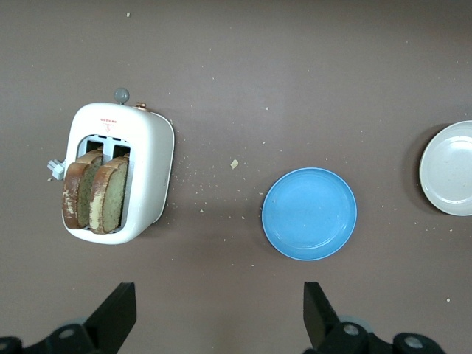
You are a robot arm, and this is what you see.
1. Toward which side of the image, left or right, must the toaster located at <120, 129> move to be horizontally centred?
right
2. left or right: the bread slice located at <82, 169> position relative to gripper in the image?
left
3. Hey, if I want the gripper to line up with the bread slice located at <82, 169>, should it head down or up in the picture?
up
